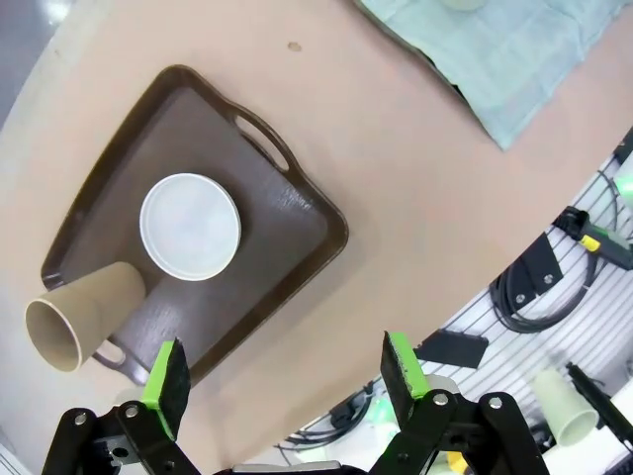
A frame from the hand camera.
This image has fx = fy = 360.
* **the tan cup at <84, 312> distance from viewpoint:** 306 millimeters
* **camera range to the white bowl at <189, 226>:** 366 millimeters
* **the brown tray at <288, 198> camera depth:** 395 millimeters
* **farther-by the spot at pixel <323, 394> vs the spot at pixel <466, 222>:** 78 millimeters
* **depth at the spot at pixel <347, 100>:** 365 millimeters
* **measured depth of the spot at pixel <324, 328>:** 436 millimeters
